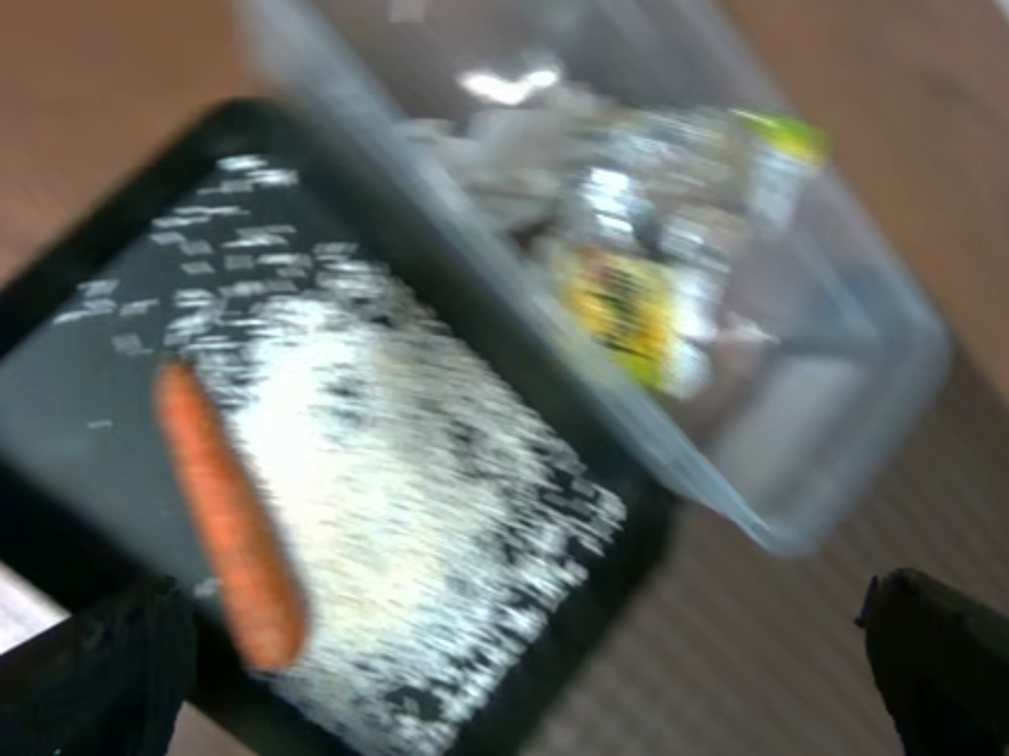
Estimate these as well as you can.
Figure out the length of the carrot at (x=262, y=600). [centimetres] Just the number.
13.0
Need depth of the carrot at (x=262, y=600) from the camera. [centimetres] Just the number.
28.5
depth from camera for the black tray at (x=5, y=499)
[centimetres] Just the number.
27.8
